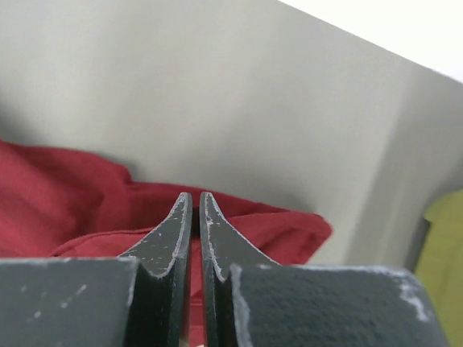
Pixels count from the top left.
### How far to go forward till I'm level with the cloth seen at (22, 201)? Round it. Answer in a sentence.
Only counting the approach direction, the cloth seen at (22, 201) is forward of the fingertip plane by 0.06 metres.

### Find the left/right offset of the cloth seen at (22, 201) relative to the tips of the gripper. Round it. Answer in a sentence.
Seen from the wrist camera, the cloth seen at (22, 201) is offset from the fingertips by 0.15 metres left.

